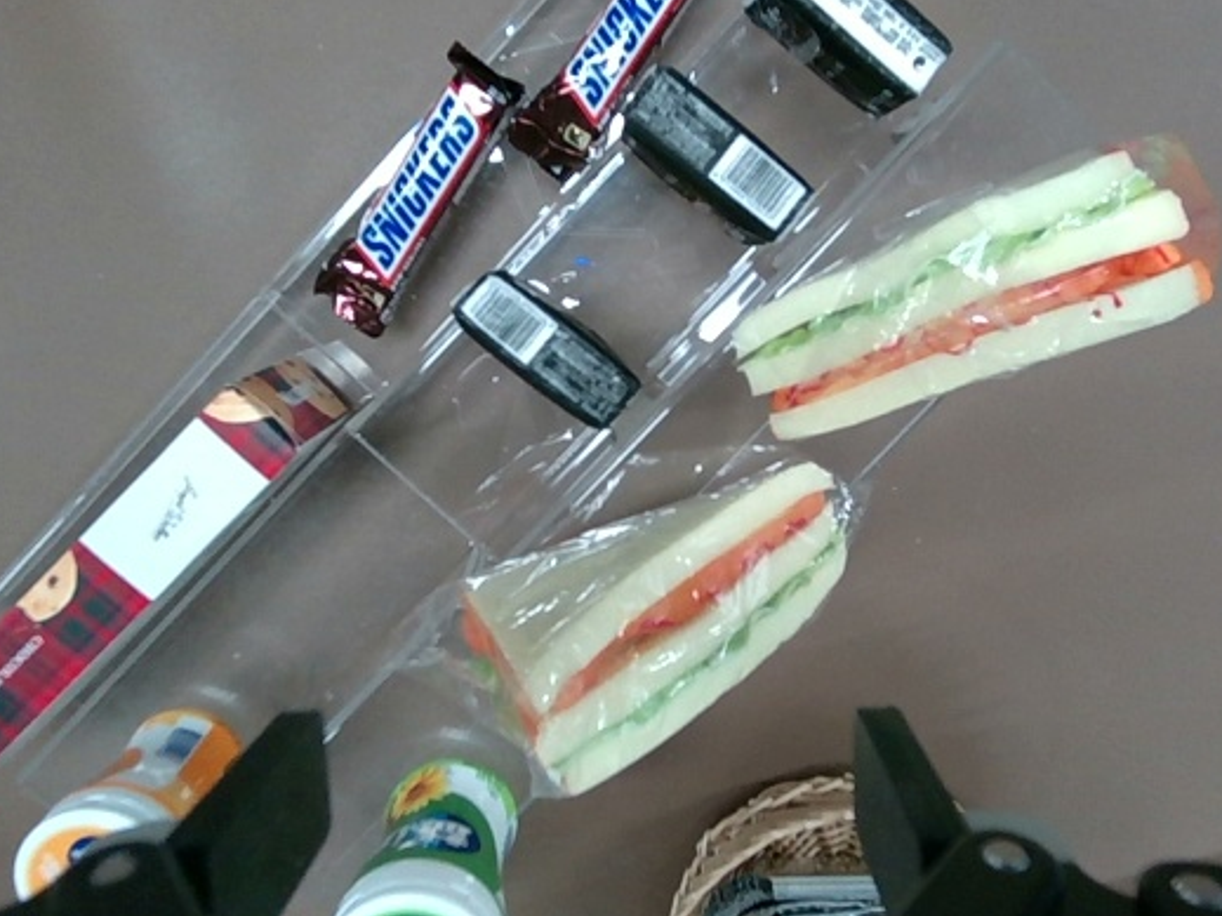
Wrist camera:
Q: I need the width of the sandwich at (611, 634).
Options: 0.066 m | 0.253 m | 0.129 m
A: 0.066 m
Q: I'd like the distance from the camera to the sandwich at (611, 634).
Options: 0.528 m | 0.256 m
A: 0.256 m
